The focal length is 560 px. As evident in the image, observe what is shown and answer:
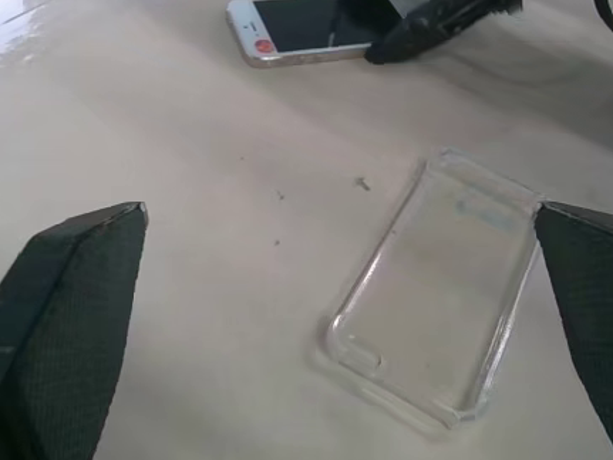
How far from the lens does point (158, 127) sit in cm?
24.0

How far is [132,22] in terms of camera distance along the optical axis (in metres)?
0.280

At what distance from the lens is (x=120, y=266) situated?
89 millimetres

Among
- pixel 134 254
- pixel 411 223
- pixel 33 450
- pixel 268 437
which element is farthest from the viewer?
pixel 411 223

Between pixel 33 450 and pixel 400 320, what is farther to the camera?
pixel 400 320

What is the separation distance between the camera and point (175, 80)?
0.261 metres

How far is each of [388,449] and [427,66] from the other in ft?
0.695

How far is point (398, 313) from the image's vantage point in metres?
0.212

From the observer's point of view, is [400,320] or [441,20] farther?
[441,20]

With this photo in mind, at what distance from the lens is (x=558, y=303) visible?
0.095 meters

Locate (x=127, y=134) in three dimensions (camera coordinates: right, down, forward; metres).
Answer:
(-0.076, -0.041, 0.234)

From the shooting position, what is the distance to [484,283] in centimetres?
22.8

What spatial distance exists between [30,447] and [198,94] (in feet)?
0.709

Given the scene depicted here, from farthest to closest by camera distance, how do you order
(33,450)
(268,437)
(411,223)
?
(411,223), (268,437), (33,450)

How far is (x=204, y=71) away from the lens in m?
0.268

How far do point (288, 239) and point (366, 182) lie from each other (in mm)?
51

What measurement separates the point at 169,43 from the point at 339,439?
203 mm

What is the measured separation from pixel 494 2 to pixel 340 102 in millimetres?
99

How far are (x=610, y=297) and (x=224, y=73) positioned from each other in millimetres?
226

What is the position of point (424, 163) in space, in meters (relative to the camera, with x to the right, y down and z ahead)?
(0.056, -0.031, 0.265)

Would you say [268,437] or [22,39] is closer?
[268,437]

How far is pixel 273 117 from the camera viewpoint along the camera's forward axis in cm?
26.2

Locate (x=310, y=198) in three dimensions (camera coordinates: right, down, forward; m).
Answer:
(0.002, -0.014, 0.239)
